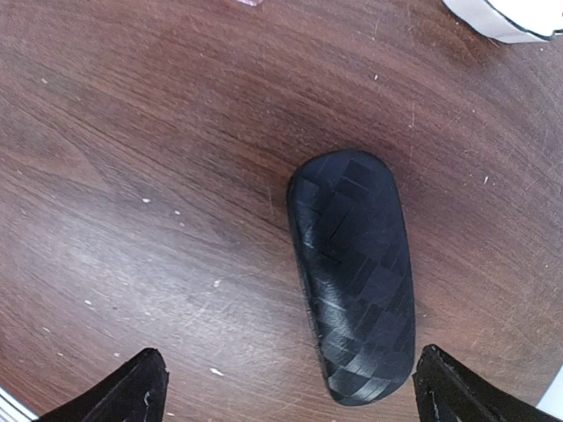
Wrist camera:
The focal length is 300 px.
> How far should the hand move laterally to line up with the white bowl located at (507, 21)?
right: 144 mm
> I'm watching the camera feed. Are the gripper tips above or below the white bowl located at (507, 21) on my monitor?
below
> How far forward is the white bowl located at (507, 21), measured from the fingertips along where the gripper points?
108 mm
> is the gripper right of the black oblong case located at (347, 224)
no
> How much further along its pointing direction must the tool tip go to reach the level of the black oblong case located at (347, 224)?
64 mm
